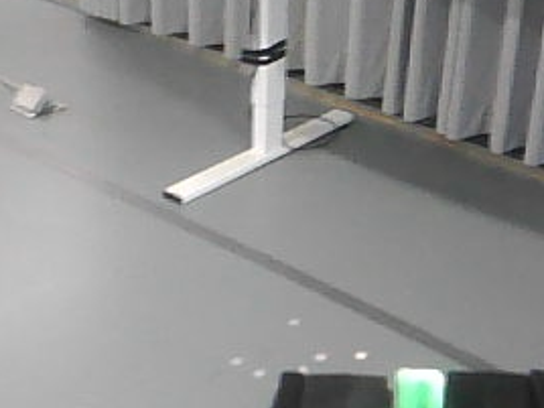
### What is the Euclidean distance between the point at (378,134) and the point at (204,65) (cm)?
67.2 centimeters.

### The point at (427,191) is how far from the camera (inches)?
93.7 inches.

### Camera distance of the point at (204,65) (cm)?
306.6 centimeters.

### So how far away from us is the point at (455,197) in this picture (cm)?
236.1 centimeters.

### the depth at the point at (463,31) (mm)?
2436 millimeters.

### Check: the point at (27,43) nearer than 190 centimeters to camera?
No.

